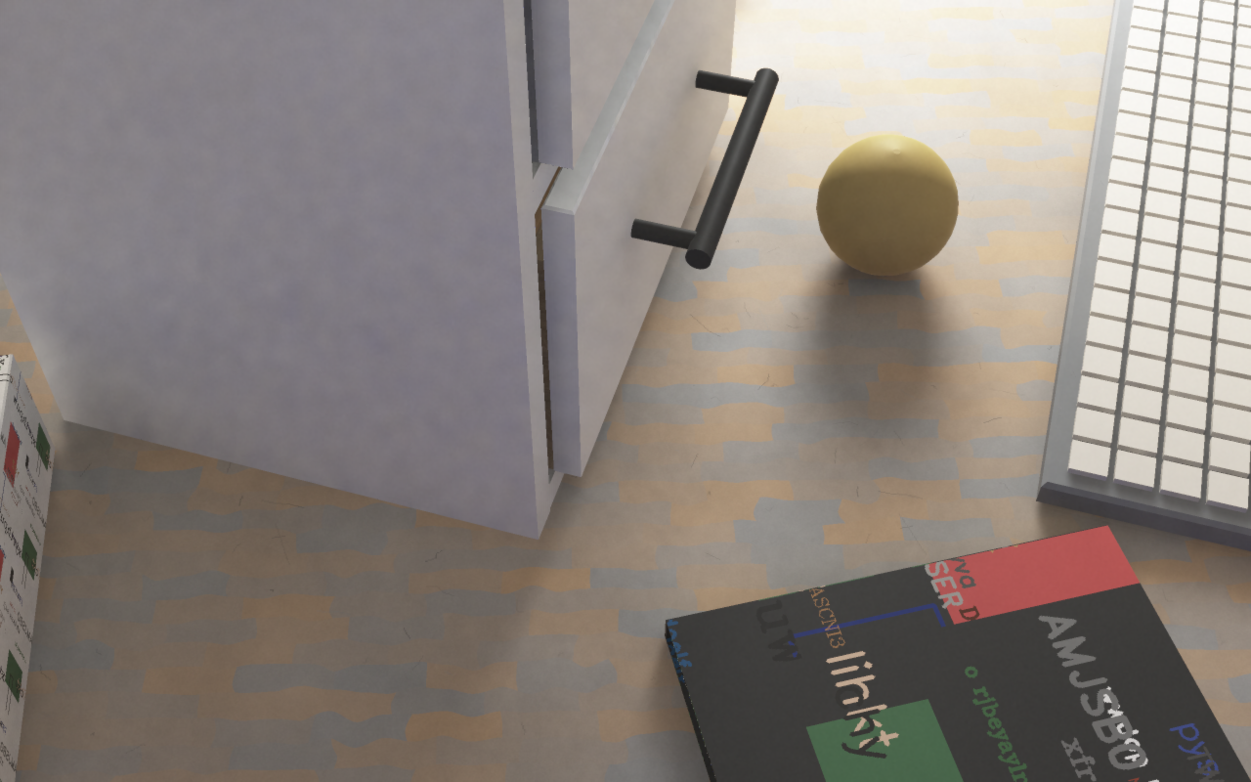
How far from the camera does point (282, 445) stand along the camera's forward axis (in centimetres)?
64.2

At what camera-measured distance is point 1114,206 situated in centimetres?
75.0

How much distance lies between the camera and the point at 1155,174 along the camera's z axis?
764mm

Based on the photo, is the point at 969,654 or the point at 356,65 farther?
the point at 969,654

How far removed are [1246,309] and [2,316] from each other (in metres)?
0.580

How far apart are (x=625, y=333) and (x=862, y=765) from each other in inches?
8.30

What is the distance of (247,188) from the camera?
52.7 cm

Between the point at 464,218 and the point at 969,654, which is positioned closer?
the point at 464,218

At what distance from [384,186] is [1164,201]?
0.423 meters

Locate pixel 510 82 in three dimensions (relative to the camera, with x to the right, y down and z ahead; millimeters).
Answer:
(-35, -93, 459)

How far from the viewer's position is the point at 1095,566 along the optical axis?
2.020 ft

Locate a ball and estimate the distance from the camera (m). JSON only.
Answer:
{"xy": [887, 204], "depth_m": 0.691}

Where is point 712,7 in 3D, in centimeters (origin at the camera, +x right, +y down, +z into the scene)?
(3.9, -17.3, 68.8)

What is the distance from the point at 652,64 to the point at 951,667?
0.850ft

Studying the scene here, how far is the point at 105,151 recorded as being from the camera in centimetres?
53.5

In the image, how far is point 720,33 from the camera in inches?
28.47

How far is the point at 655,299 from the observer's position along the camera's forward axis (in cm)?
72.9

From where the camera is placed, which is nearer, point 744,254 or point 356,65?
point 356,65
